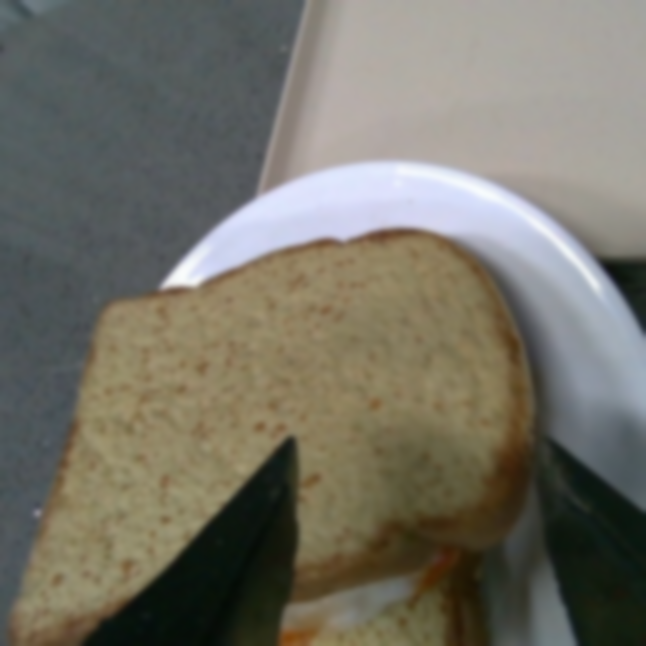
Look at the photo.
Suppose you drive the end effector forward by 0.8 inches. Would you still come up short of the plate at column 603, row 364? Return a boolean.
true
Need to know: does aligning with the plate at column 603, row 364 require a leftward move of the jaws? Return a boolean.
false
